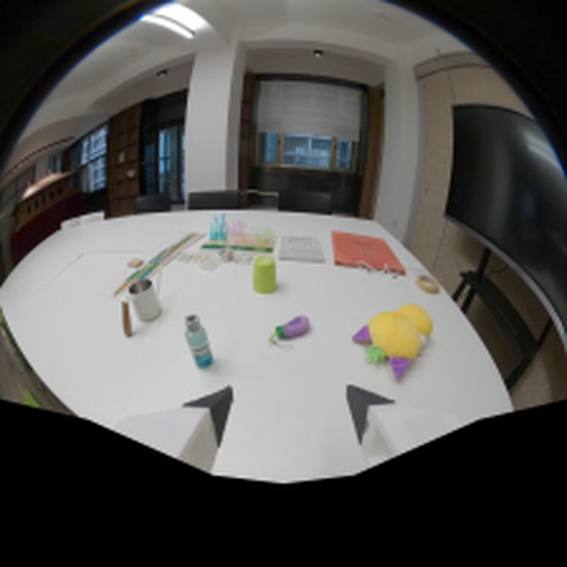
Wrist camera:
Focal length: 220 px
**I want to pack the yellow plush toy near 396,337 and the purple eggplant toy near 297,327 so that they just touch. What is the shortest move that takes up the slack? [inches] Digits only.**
4

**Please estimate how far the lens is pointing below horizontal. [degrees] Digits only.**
32

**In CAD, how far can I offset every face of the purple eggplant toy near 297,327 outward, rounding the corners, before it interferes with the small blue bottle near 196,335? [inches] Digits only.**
5

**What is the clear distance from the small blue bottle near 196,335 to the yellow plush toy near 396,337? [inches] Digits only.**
12

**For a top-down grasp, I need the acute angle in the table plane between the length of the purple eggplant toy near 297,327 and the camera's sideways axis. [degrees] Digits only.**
26

